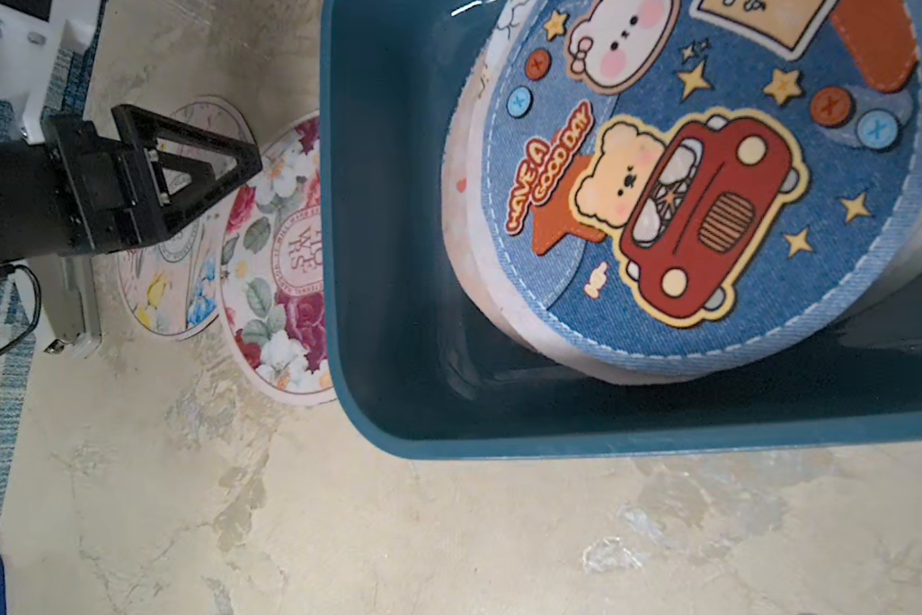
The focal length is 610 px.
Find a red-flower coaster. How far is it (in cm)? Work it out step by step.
Position in the image: (272, 245)
Edge pixels: (266, 150), (280, 399)
Apparent size = √((280 − 266)² + (399 − 150)²) = 249 px
Actual size ≈ 16.4 cm
Depth = focal length × actual size / apparent size = 610 × 16.4 / 249 = 40.2 cm
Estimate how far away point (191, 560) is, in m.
0.425
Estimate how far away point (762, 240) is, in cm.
22.3
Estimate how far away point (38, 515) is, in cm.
53.7
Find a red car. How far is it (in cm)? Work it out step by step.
Position in the image: (728, 173)
Edge pixels: (650, 179), (757, 247)
Apparent size = √((757 − 650)² + (247 − 179)²) = 127 px
Actual size ≈ 4.9 cm
Depth = focal length × actual size / apparent size = 610 × 4.9 / 127 = 23.5 cm
